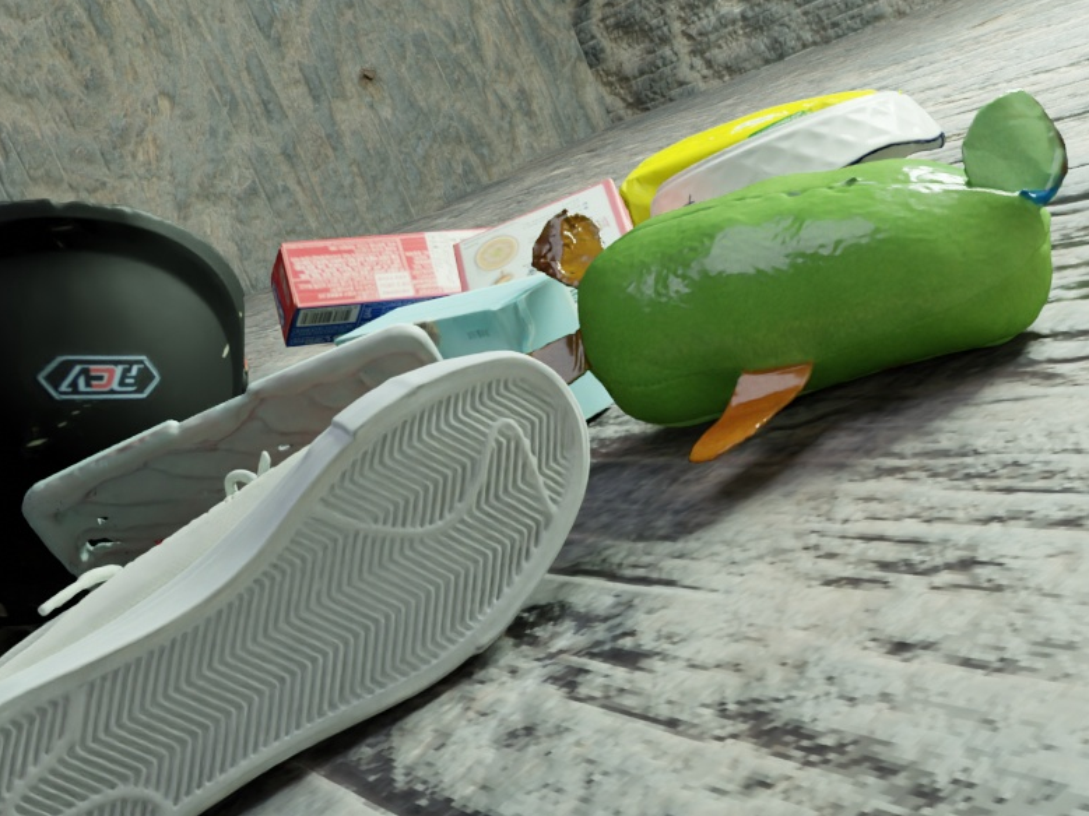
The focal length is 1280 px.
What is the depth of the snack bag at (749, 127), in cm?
108.1
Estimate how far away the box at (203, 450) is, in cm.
57.1
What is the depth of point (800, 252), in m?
0.492
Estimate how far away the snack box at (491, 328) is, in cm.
69.5
